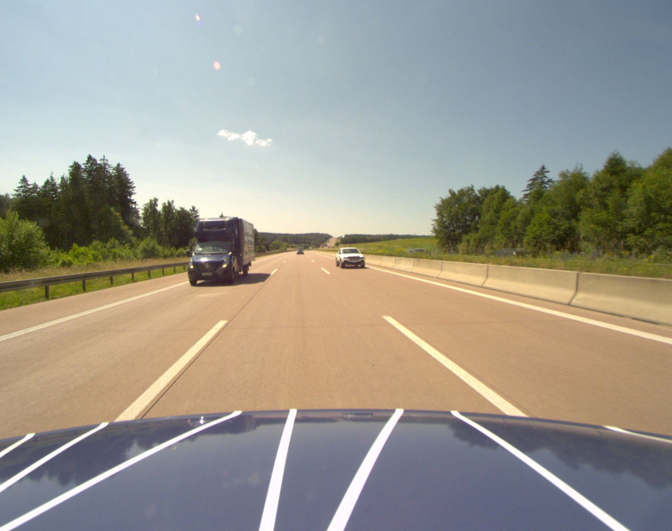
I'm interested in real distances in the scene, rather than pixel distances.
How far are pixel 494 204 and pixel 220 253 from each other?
6864 cm

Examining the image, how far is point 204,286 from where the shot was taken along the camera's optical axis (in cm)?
1396

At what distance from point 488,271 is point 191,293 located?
10991mm

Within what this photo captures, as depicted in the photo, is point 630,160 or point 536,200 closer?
point 630,160

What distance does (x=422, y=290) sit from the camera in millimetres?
12230

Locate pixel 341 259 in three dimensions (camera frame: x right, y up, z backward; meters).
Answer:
(0.18, 0.52, -26.79)

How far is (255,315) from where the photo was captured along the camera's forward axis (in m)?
7.72

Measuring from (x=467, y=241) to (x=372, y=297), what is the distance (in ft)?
230

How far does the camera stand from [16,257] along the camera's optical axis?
23.1m

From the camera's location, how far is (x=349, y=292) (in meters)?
11.7

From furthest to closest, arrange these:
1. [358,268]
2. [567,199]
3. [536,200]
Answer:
[536,200] > [567,199] > [358,268]

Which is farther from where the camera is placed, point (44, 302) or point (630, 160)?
point (630, 160)

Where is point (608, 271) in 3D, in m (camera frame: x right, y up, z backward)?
(6.56, -0.11, -8.80)

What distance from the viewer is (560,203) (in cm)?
5108

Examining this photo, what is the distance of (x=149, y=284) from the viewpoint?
14.9 meters

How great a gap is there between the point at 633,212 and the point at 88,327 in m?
49.0

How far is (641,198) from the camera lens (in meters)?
36.3

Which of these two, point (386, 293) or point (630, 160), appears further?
point (630, 160)

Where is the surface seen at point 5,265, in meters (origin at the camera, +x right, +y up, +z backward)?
(-28.13, -0.07, -22.98)

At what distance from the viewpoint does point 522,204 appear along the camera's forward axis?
219ft

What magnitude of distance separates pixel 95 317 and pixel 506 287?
474 inches

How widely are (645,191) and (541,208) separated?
64.1 feet

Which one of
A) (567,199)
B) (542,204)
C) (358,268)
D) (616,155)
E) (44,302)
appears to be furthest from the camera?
(542,204)
